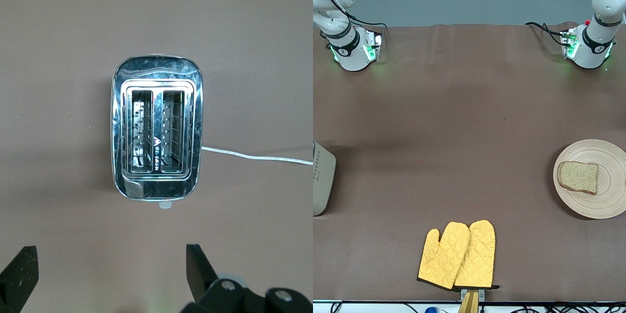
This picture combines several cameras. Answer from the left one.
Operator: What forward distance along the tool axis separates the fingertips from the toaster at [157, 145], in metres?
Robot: 0.273
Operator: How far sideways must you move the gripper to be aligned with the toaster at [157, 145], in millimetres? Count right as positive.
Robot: 61
